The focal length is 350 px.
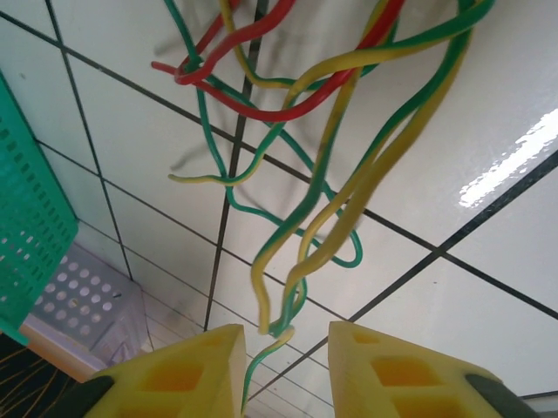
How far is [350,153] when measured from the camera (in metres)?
0.13

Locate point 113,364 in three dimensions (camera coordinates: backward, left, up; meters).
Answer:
(-0.428, 0.207, -0.191)

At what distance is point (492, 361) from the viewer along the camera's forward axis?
0.18m

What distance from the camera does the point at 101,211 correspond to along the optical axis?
11.41 inches

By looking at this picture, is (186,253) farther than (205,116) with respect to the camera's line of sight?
Yes

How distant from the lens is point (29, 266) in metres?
0.28

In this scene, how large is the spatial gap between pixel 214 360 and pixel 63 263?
377mm

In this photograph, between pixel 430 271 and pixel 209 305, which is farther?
pixel 209 305

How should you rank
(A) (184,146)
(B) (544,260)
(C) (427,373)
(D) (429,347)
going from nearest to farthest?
(C) (427,373)
(B) (544,260)
(A) (184,146)
(D) (429,347)

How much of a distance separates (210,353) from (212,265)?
194 millimetres

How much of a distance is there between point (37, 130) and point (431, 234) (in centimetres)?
26.0

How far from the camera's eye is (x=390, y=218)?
5.74 inches

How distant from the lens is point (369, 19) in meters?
0.10

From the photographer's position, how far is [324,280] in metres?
0.20

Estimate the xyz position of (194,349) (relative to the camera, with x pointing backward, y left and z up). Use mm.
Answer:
(-74, 18, -30)

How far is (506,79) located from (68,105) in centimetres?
21.4

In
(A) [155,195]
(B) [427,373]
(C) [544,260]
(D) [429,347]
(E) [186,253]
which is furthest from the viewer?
(E) [186,253]

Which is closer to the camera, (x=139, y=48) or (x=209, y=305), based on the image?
(x=139, y=48)

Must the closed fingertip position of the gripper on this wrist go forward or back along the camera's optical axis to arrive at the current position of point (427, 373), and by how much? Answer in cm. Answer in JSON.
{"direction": "back", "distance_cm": 2.8}

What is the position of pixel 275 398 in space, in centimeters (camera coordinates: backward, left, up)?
(-47.6, 0.4, -25.9)

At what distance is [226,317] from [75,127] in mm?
210

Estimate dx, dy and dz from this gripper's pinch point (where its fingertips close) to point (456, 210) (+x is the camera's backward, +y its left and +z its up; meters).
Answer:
(-0.035, -0.064, 0.035)

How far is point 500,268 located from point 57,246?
0.33m

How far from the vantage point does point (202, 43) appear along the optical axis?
12.6 centimetres

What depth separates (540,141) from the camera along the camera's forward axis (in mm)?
98

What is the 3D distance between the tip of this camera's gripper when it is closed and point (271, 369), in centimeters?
32.7

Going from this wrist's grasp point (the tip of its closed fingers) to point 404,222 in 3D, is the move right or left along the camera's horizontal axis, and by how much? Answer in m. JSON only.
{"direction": "right", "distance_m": 0.050}
